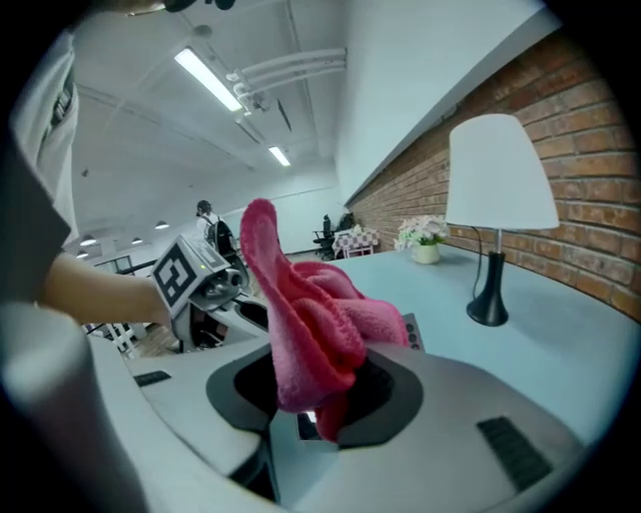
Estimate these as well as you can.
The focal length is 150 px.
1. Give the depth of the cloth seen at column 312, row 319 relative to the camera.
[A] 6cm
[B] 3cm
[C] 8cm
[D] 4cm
C
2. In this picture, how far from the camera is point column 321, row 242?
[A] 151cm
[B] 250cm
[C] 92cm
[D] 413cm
D
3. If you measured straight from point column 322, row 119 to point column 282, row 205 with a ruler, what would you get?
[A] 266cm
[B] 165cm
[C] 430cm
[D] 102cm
A
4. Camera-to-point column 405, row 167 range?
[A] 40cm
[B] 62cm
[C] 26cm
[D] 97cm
D
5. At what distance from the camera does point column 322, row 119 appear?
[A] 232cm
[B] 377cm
A
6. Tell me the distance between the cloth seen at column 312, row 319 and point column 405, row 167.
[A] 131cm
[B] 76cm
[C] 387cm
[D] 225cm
A
